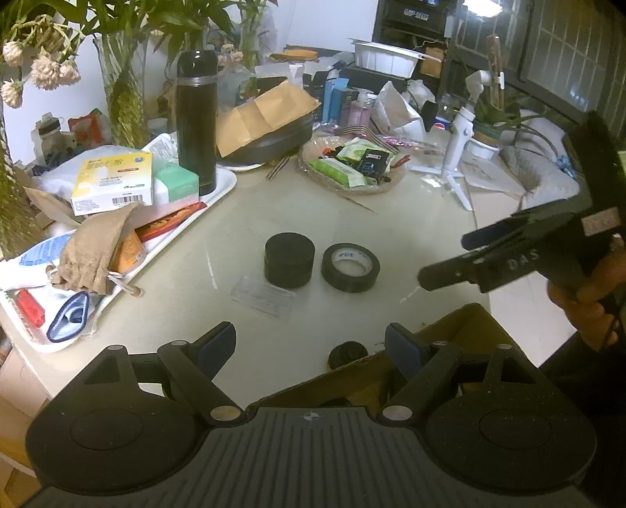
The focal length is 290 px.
between the brown cardboard box located at (462, 336) and pixel (232, 141) which is further from camera

pixel (232, 141)

Depth-wise, which is further back, pixel (417, 398) or pixel (495, 338)?

pixel (495, 338)

Between pixel (515, 119) and pixel (322, 243), what's closest to the camera?

pixel (322, 243)

Say which is more distant from the camera: pixel (315, 24) or pixel (400, 269).

pixel (315, 24)

What's the spatial distance between the brown cardboard box located at (462, 336) and pixel (232, 141)?

45 centimeters

